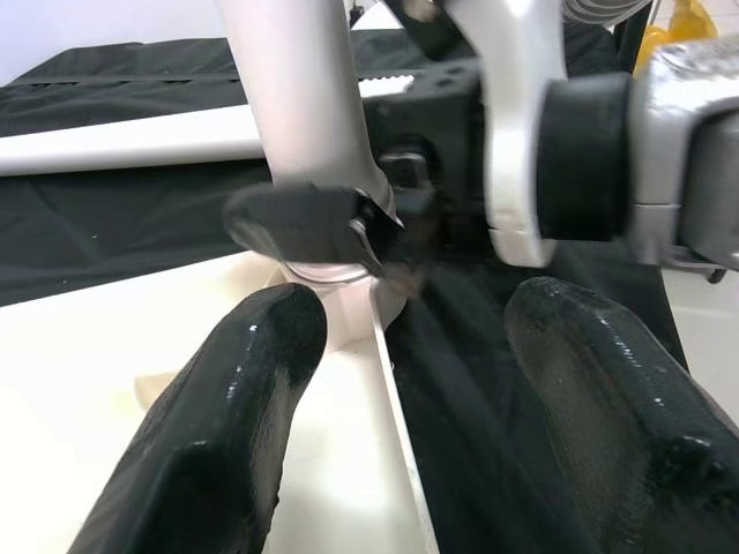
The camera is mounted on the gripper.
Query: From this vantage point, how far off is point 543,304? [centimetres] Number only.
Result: 8.8
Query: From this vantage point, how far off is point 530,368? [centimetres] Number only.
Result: 9.5
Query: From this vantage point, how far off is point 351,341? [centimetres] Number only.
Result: 19.3
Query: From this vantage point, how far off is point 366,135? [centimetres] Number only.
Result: 14.6
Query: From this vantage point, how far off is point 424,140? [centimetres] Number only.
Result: 12.6
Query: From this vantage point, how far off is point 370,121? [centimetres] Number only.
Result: 14.1
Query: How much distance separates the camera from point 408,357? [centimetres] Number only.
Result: 19.6
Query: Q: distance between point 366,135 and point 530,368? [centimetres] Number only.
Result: 8.7
